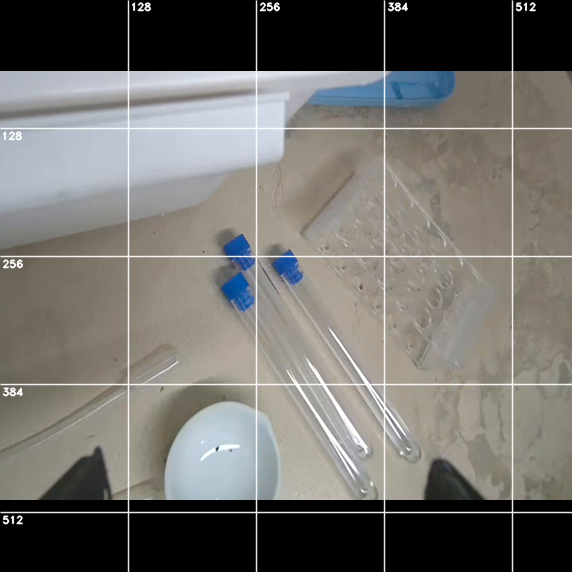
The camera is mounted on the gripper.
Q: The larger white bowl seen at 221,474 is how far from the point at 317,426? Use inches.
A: ~2.8 in.
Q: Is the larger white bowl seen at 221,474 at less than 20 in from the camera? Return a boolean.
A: True
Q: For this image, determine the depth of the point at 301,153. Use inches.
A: ~12.6 in.
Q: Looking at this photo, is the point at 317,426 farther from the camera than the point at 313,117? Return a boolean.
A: False
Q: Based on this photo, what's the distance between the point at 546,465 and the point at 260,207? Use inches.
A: ~11.9 in.
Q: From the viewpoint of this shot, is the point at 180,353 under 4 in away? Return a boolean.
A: False
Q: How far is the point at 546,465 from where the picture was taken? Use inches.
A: ~14.2 in.
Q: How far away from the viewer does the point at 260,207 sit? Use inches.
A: ~11.5 in.
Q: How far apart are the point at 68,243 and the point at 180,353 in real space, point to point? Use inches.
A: ~3.5 in.
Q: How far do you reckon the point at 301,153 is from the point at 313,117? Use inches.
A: ~1.4 in.
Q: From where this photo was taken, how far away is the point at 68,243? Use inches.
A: ~9.2 in.
